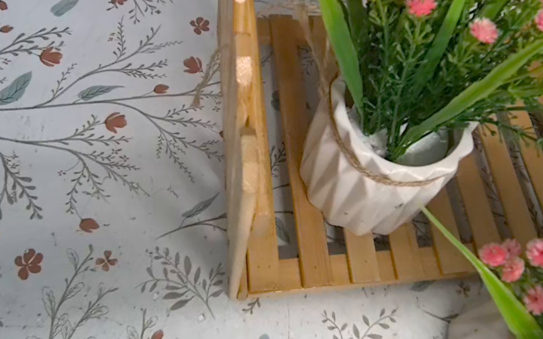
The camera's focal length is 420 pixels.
How much more depth does the slatted wooden rack seen at (274, 253) have than point (371, 132)?
A: 19 mm B: 42 mm
-> B
How much more depth does point (4, 246) have than point (346, 15)?
A: 116 mm B: 60 mm
-> B
How much more depth does point (172, 115) have than point (251, 64)?
A: 87 mm B: 41 mm C: 185 mm D: 19 mm
-> C
What distance separates point (21, 227) from the camera?
A: 524 mm B: 277 mm
-> B
Can you estimate how far the slatted wooden rack seen at (274, 253) is from point (21, 227)?
A: 298 mm B: 163 mm
-> B
Estimate the camera's range to point (123, 246).
A: 585 mm B: 2564 mm C: 1225 mm D: 280 mm
-> D
I need the actual distance from point (346, 15) to point (123, 246), not the on-screen one.
A: 192 mm B: 43 mm C: 91 mm
-> A
